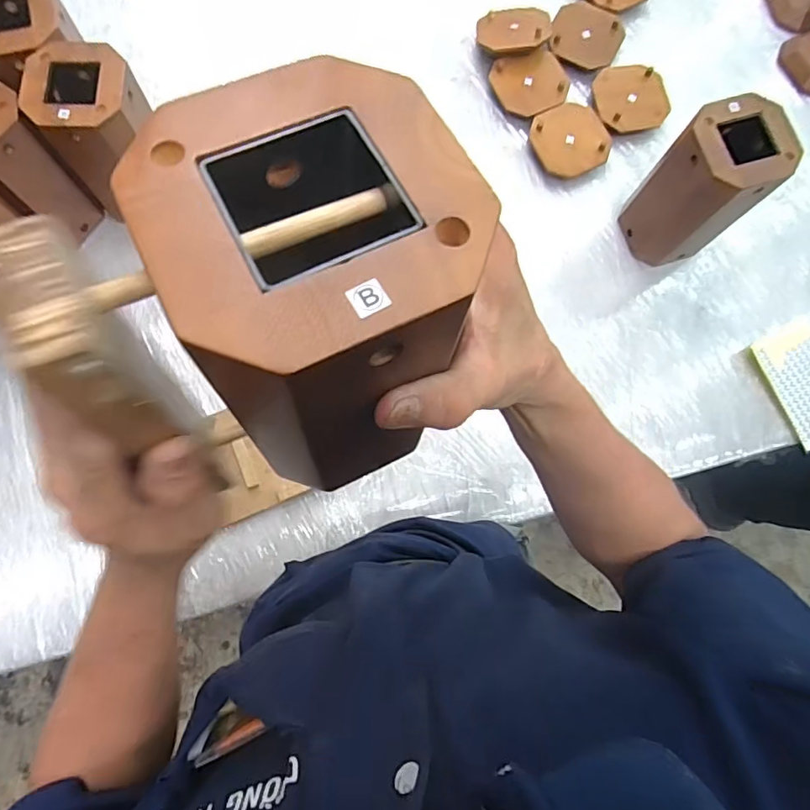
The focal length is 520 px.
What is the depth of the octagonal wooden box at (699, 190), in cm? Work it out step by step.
Edge pixels: (624, 239), (783, 110)
Actual size: about 23.5 cm
Apparent size = sqrt((783 - 624)^2 + (239 - 110)^2) = 205 px
Distance = focal length * actual size / apparent size = 520 * 23.5 / 205 = 59.6 cm
